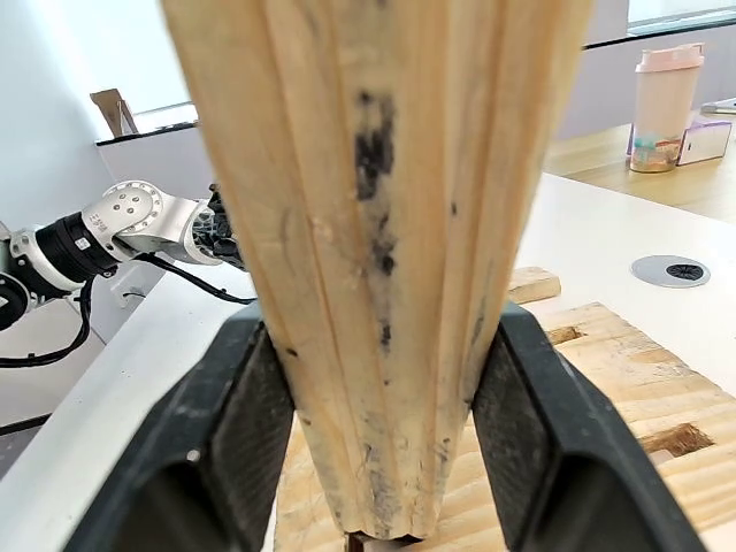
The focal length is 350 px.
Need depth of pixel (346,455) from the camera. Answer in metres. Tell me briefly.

Relative to the camera, pixel (346,455) sits at a depth of 0.087 m.

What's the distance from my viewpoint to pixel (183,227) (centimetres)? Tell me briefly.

In camera coordinates, pixel (183,227) has a depth of 33.5 cm.

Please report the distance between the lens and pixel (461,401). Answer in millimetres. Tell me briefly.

The range from the camera to pixel (461,401) is 76 mm.

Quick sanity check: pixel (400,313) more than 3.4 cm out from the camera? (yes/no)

yes

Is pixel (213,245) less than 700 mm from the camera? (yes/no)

yes

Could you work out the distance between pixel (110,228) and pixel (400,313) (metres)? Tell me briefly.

Measured in 3D, the distance from pixel (110,228) to pixel (400,313) is 0.373 m.

